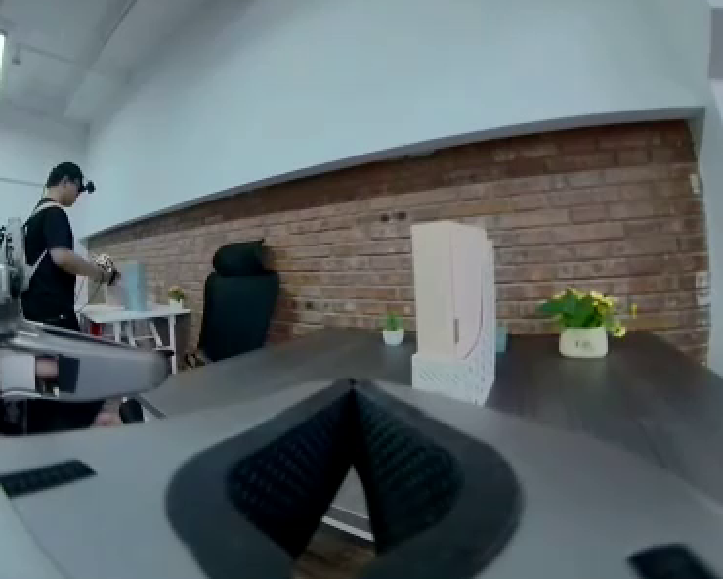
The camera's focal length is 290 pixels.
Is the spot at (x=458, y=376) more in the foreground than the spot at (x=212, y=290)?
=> yep
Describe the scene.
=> A gripper points toward a dark desk with a white upright holder, a small potted plant and a pot of yellow flowers. Behind it is a brick wall with a plain pale wall above. On the left, a person in a black cap and dark shirt stands at a white table near a black high-backed chair.
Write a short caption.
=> Robot gripper facing a dark desk
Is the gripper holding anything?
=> No, the gripper doesn't appear to be holding anything.
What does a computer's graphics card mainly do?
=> Renders images for display
